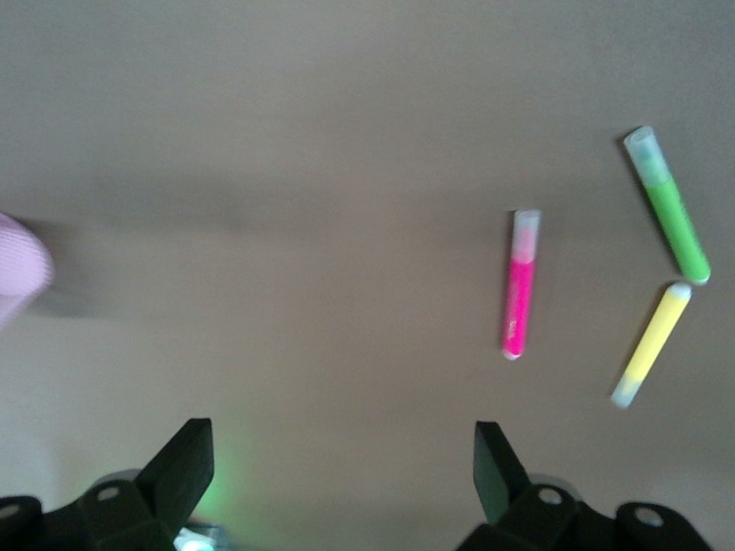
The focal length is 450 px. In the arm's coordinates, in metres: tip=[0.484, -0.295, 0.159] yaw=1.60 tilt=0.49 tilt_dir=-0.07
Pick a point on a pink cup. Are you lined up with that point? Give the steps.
Pink cup: pixel (20, 270)
Spot straight below the gripper: (366, 234)
Offset right in the picture ≈ -0.253 m
Offset up in the picture ≈ -0.021 m
Picture right, in the arm's axes = (cos(yaw), sin(yaw)) = (cos(1.60), sin(1.60)) = (-0.029, 1.000)
Picture up, in the arm's axes = (-sin(yaw), cos(yaw)) = (-1.000, -0.029)
Move = offset right × picture right + offset up × picture up = -0.253 × (-0.029, 1.000) + (-0.021) × (-1.000, -0.029) = (0.028, -0.252) m
Goal = tip + move = (0.484, -0.295) + (0.028, -0.252) = (0.512, -0.547) m
Distance to move = √(0.028² + (-0.252)²) = 0.254 m
Lined up (within 0.02 m)? 0.254 ≥ 0.02, so no
